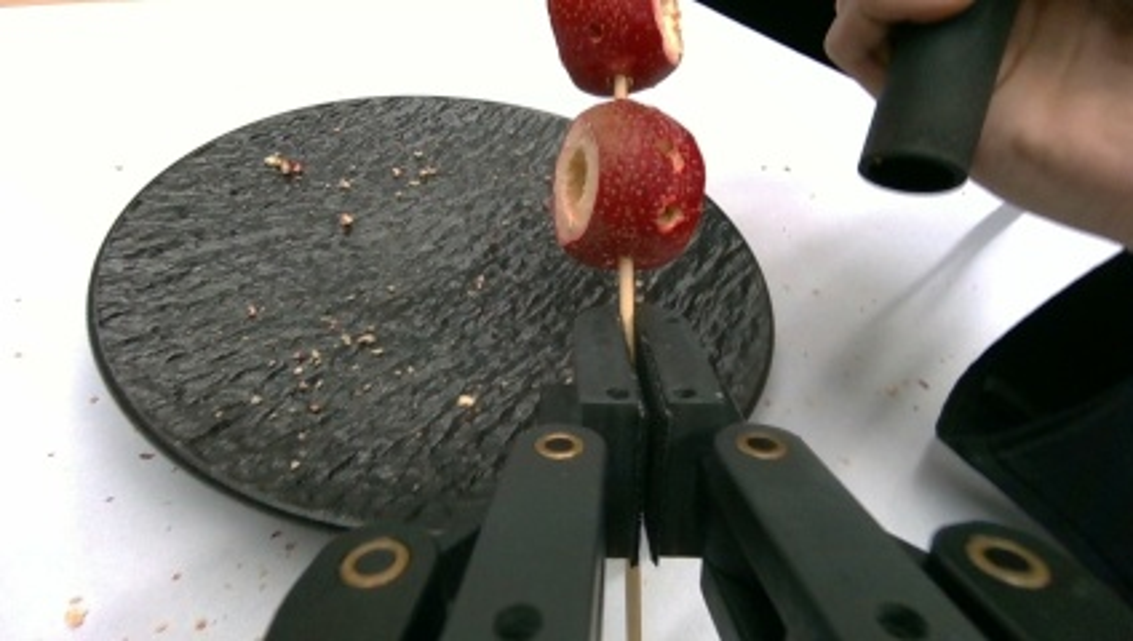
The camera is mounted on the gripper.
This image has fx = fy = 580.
Width of the cored red fruit at pixel (x=631, y=164) please. Use inches. Answer: 1.0 inches
So which is further, the black round plate at pixel (x=327, y=359) or the cored red fruit at pixel (x=631, y=164)? Answer: the black round plate
